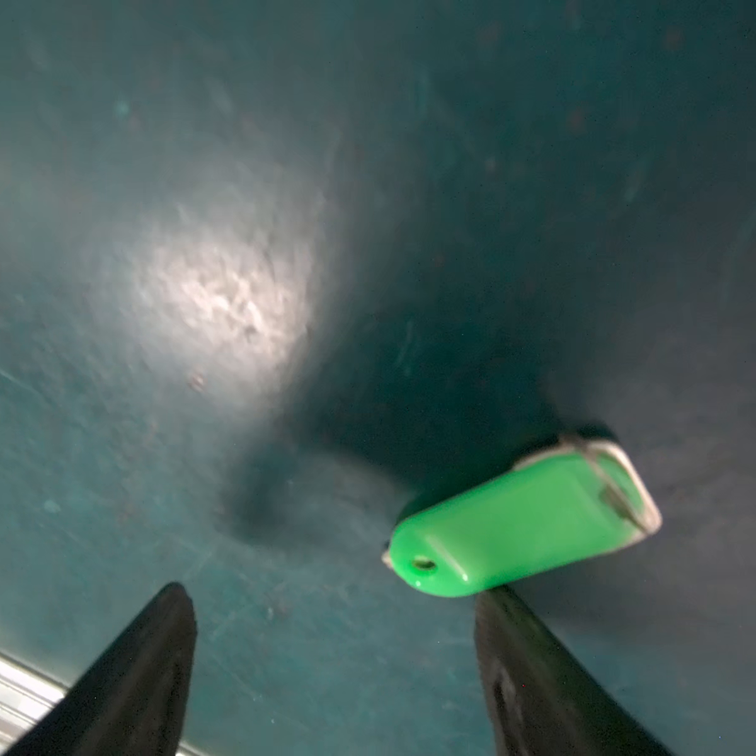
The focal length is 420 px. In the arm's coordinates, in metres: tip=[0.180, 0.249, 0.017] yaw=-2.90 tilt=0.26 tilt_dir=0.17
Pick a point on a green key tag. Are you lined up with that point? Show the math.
Green key tag: at (563, 510)
Going straight down, the gripper lands at: (342, 571)
Offset right in the picture ≈ 0.041 m
Offset up in the picture ≈ 0.033 m
Picture right, in the arm's axes = (cos(yaw), sin(yaw)) = (cos(-2.90), sin(-2.90)) = (-0.971, -0.239)
Picture up, in the arm's axes = (-sin(yaw), cos(yaw)) = (0.239, -0.971)
Move = offset right × picture right + offset up × picture up = 0.041 × (-0.971, -0.239) + 0.033 × (0.239, -0.971) = (-0.032, -0.042) m
Target = tip + move = (0.180, 0.249) + (-0.032, -0.042) = (0.148, 0.207) m
Length of the move = √((-0.032)² + (-0.042)²) = 0.053 m
Lined up (within 0.02 m)? 0.053 ≥ 0.02, so no
